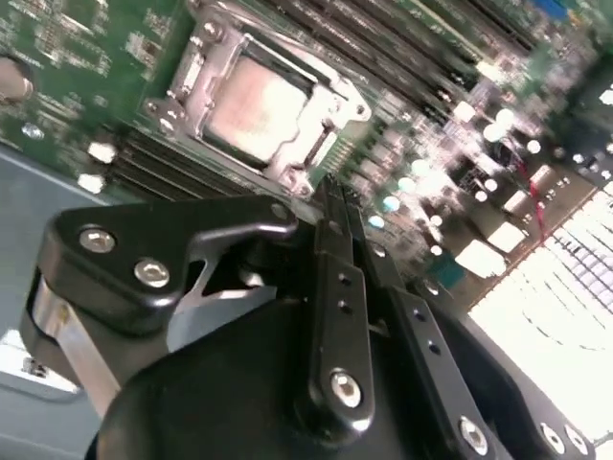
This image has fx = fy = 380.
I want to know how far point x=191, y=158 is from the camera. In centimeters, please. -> About 21.4cm.
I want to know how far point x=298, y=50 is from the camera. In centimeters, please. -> The camera is 18.5cm from point x=298, y=50.
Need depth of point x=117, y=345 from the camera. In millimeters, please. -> The depth is 67mm.
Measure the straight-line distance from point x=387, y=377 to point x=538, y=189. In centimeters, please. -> Somewhere around 18.2cm.
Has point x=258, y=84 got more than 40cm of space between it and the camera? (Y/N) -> N.
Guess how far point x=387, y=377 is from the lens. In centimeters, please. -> I'd estimate 7.8cm.
